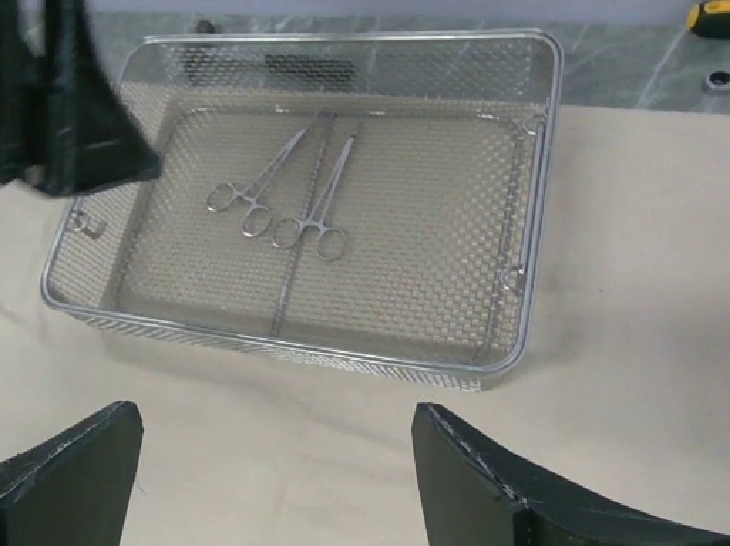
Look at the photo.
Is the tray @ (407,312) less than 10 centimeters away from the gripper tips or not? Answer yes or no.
No
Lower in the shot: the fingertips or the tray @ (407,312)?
The fingertips
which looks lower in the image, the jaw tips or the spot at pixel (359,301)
The jaw tips
